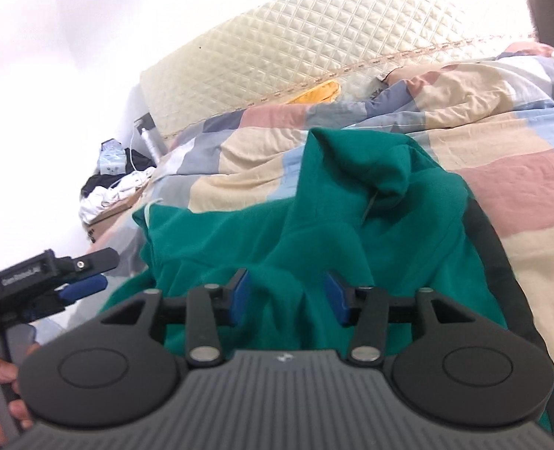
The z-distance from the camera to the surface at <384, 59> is 76.6 cm.
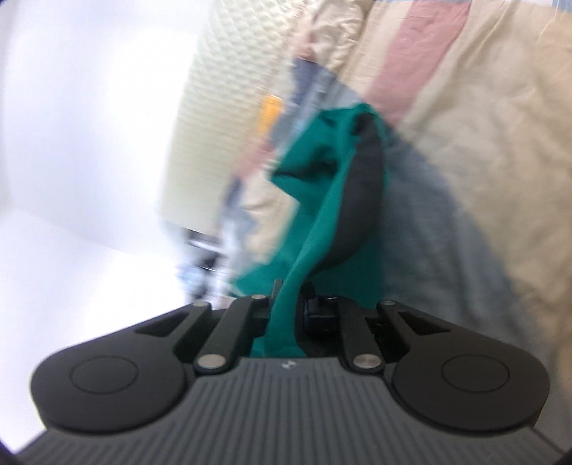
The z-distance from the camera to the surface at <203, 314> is 8.5 cm.
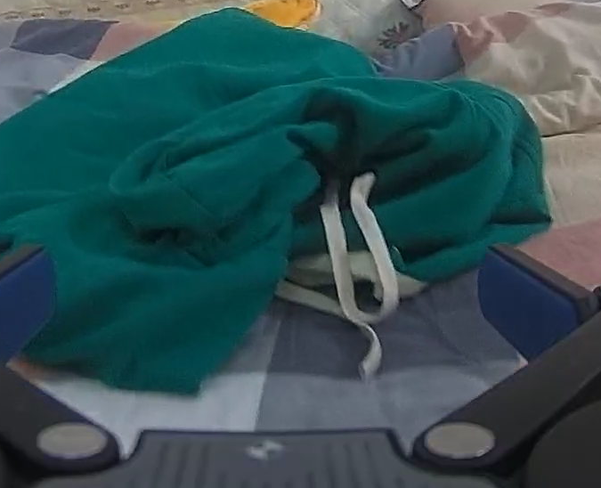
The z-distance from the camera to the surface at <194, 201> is 45.0 cm.
